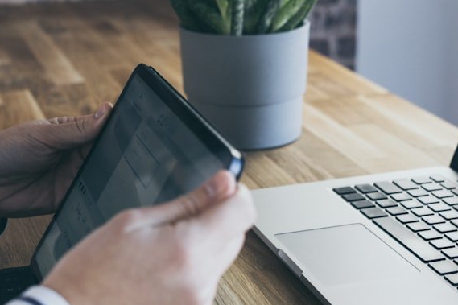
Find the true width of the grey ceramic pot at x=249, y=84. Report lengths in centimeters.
13.7

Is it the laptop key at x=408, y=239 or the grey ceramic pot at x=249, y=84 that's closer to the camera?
laptop key

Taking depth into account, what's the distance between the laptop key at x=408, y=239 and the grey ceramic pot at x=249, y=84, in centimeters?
30.2

